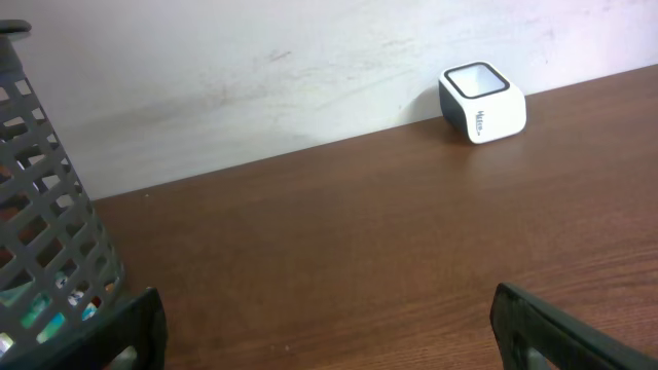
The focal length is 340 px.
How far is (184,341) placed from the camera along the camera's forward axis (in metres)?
0.316

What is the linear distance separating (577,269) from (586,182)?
144 millimetres

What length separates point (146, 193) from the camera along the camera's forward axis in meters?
0.637

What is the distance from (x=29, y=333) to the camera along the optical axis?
0.770 ft

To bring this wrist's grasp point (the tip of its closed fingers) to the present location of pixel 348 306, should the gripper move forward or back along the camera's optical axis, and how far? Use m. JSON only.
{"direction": "forward", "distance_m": 0.212}

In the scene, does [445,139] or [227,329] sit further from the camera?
[445,139]

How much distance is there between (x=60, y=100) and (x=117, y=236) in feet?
0.910

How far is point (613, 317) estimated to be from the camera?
0.243 meters

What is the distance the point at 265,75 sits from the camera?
57.6cm

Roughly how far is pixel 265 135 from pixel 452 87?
13.26 inches

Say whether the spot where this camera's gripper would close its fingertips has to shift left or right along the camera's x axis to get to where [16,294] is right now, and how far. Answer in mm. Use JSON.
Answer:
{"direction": "left", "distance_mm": 220}

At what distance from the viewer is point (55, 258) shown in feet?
0.867

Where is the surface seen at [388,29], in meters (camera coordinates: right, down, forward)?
(0.095, -0.258, 0.546)

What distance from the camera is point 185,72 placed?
0.568m

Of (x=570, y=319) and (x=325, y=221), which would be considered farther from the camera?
(x=325, y=221)

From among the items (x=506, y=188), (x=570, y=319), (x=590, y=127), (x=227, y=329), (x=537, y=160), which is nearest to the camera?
(x=570, y=319)

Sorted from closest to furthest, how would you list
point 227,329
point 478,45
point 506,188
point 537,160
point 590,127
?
1. point 227,329
2. point 506,188
3. point 537,160
4. point 590,127
5. point 478,45

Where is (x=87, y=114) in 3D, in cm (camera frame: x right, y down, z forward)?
(-43.6, -12.9, 59.4)

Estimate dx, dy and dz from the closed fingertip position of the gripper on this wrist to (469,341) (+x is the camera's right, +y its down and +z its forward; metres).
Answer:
(0.107, 0.085, 0.158)

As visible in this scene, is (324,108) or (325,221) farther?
(324,108)

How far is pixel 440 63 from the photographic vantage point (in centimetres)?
57.8

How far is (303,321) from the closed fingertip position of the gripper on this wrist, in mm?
229

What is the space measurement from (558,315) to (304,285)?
0.288 metres

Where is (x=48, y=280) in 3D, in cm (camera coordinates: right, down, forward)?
(-21.7, 7.2, 25.4)

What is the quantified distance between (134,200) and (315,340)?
501 millimetres

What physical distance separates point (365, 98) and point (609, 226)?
0.405 m

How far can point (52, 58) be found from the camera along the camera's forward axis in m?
0.546
